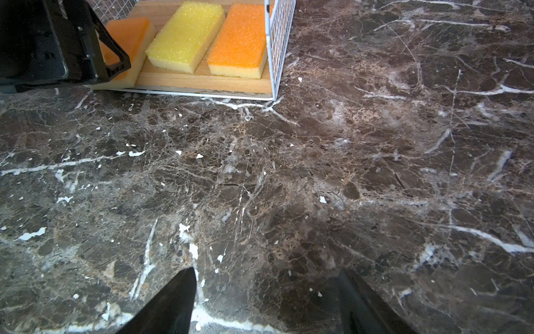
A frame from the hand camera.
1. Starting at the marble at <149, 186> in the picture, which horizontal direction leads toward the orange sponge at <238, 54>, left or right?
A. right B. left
A
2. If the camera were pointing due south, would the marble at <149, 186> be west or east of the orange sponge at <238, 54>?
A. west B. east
B
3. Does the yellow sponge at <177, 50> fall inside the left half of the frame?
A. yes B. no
A
